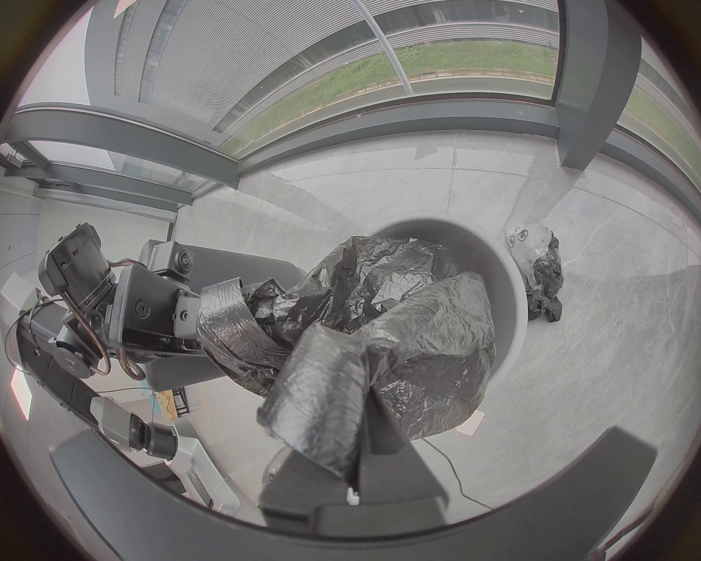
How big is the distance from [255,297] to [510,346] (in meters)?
0.219

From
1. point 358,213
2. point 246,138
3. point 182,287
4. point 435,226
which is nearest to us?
point 182,287

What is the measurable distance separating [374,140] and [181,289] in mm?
623

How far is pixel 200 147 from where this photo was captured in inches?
28.21

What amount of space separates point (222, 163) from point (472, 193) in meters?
1.218

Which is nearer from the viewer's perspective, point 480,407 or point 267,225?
point 480,407

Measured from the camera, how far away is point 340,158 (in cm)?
57.0

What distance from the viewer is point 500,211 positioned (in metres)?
0.330

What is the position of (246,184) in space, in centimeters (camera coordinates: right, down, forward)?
(-59.2, -55.3, 92.9)

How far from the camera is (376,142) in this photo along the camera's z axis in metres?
0.499

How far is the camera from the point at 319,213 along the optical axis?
1.988 ft

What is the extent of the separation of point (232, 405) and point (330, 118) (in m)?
1.637

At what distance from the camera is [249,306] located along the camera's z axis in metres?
0.102

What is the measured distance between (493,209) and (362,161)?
1.292 ft

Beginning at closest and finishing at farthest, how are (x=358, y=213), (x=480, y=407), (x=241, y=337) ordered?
(x=241, y=337) → (x=480, y=407) → (x=358, y=213)

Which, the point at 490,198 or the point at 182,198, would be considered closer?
the point at 490,198

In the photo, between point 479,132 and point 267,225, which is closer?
point 479,132

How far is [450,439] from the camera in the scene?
0.350 meters

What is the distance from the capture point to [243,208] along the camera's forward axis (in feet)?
3.003

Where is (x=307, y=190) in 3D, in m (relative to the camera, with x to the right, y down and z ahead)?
(-0.157, -0.335, 0.646)

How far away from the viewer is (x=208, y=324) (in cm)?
8.5

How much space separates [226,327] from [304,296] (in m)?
0.048

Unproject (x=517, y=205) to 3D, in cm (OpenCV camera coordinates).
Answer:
(35.9, -16.5, 30.9)
